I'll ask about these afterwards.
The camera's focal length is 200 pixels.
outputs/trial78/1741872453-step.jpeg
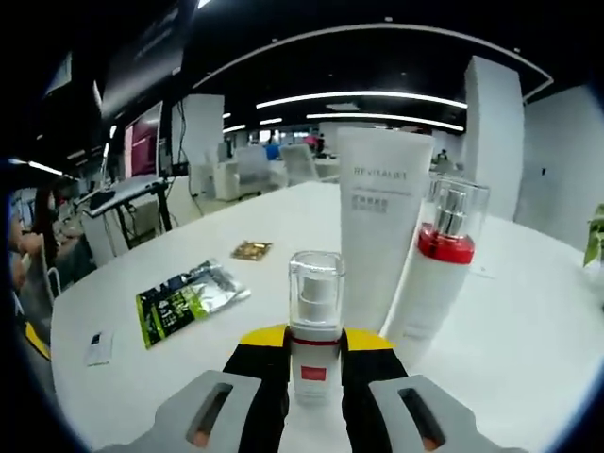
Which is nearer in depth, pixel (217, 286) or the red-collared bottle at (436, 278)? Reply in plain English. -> It's the red-collared bottle at (436, 278).
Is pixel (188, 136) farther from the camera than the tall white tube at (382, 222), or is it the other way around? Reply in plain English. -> Pixel (188, 136) is farther.
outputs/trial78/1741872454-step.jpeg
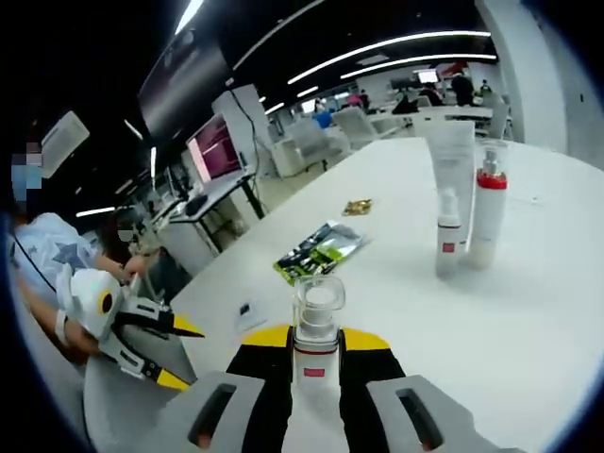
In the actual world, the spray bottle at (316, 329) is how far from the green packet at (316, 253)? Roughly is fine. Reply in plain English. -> Roughly 0.26 m in a straight line.
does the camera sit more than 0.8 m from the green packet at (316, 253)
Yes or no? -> no
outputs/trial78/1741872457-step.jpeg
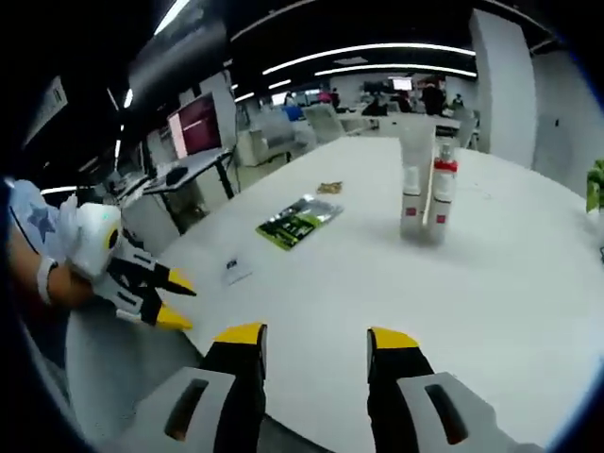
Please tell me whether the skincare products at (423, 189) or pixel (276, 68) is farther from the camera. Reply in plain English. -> Looks like pixel (276, 68).
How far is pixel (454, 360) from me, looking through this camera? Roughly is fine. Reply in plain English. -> Roughly 0.15 m.
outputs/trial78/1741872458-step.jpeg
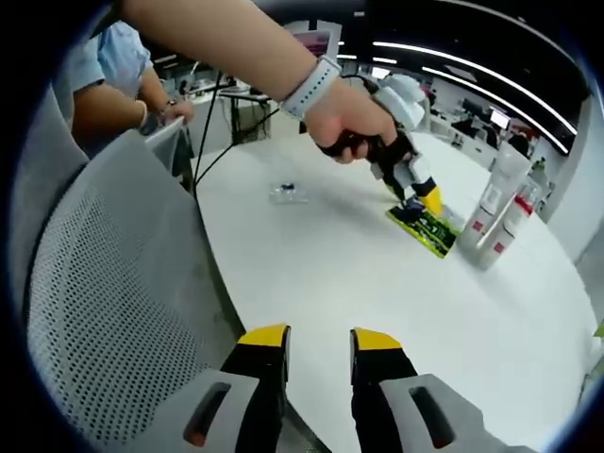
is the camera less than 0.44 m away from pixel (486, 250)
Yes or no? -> yes
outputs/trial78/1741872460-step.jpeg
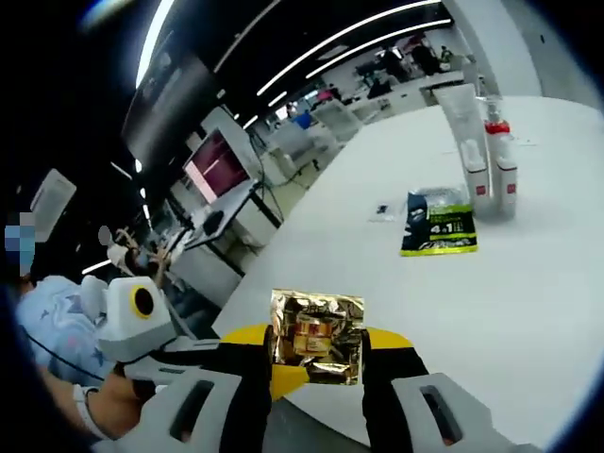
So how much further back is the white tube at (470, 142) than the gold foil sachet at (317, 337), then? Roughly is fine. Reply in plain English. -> 0.06 m farther.
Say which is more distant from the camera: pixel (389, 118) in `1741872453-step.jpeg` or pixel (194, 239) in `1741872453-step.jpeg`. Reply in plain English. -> Pixel (389, 118) in `1741872453-step.jpeg` sits farther back.
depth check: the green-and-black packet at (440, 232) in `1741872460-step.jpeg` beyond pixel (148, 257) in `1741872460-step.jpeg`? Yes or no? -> no
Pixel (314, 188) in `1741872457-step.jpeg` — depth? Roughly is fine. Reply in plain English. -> Depth: 0.52 m.
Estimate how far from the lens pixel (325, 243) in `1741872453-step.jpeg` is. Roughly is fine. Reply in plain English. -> About 0.38 m.
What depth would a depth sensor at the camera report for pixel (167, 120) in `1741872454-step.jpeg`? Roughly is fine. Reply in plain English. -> Somewhere near 0.53 m.
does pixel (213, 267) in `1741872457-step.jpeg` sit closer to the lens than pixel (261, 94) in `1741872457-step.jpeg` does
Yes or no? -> yes
